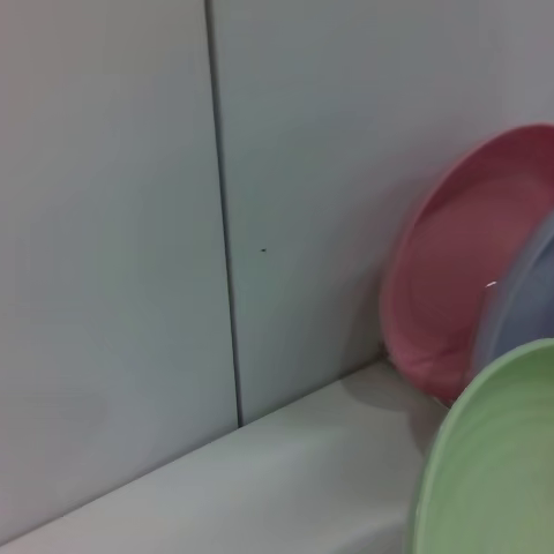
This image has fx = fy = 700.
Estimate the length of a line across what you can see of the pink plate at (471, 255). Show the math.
Actual size ≈ 17.9 cm
Edge pixels: (397, 369), (547, 125)
Size in the image = √((547 - 397)² + (369 - 125)²) = 286 px
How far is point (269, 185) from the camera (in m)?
0.42
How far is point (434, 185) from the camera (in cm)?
42.1
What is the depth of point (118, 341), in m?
0.41
